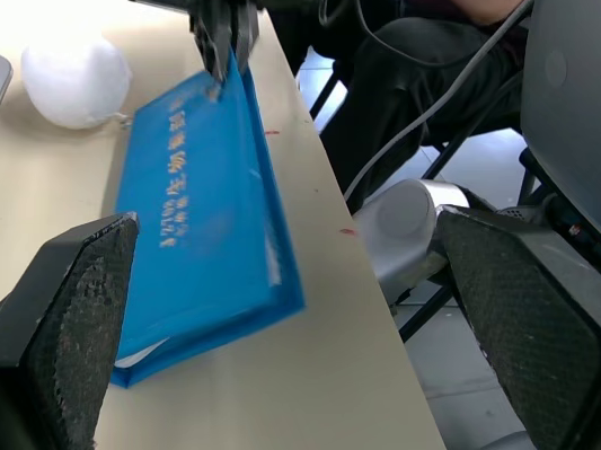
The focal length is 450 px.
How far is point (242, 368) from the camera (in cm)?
17.9
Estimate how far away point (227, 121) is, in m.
0.229
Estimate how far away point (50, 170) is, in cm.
25.7
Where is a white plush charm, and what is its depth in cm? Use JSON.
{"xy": [77, 78], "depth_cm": 27.5}
